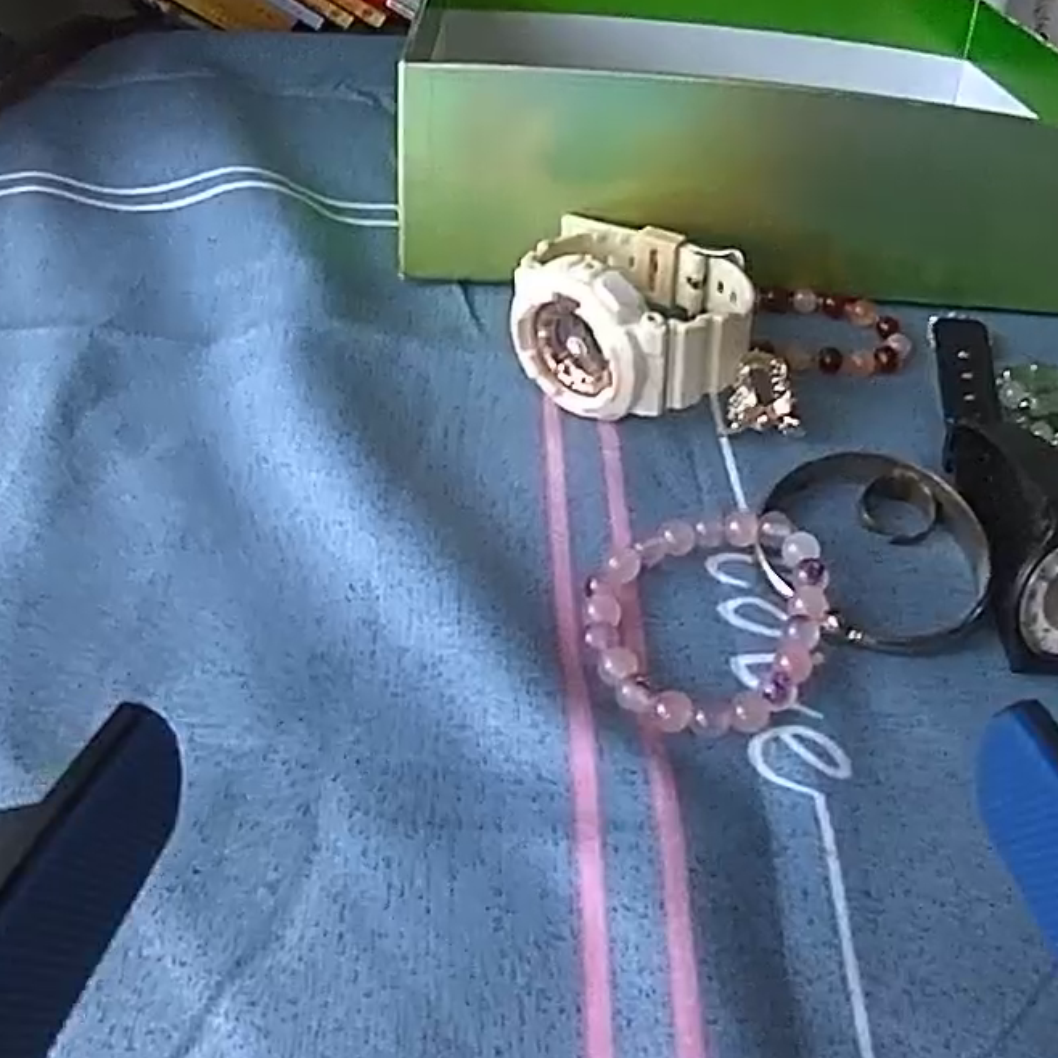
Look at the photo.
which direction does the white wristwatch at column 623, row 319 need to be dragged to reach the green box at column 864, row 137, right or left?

Right

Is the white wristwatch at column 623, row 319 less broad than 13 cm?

Yes

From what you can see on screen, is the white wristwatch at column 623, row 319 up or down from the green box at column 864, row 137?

Down

